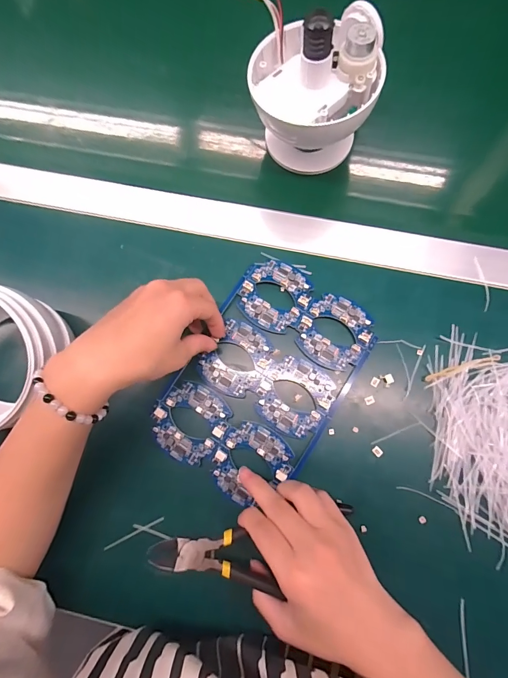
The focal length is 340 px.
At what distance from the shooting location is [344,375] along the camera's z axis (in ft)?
1.006

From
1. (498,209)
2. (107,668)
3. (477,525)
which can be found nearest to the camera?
(107,668)

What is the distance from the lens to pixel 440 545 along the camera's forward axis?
10.83 inches

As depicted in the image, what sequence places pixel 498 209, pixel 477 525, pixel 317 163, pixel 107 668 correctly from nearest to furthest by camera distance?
pixel 107 668
pixel 477 525
pixel 317 163
pixel 498 209

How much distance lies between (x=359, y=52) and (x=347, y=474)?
1.158 feet

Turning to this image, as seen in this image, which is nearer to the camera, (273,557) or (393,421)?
(273,557)

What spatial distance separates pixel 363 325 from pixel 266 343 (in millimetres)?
90

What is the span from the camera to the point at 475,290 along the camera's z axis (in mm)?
318

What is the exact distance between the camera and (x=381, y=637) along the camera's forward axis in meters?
0.212

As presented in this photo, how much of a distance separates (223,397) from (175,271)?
13.8 centimetres

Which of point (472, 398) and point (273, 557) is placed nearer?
point (273, 557)

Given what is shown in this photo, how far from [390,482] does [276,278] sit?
20.7 cm

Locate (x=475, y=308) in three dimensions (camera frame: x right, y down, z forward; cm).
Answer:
(20.6, -2.8, 31.4)

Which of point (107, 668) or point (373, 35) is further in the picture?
point (373, 35)

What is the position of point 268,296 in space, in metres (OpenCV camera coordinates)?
(0.013, -0.041, 0.327)

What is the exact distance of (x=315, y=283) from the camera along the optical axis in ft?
1.066

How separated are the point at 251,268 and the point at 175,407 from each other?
0.486 feet

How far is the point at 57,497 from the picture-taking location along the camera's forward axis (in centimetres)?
25.3

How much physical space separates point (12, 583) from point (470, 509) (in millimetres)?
338

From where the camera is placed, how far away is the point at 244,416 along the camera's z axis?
0.304 meters

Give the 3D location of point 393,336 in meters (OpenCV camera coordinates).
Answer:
(0.128, -0.002, 0.312)

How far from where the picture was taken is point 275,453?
293 mm

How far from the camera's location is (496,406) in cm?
28.9
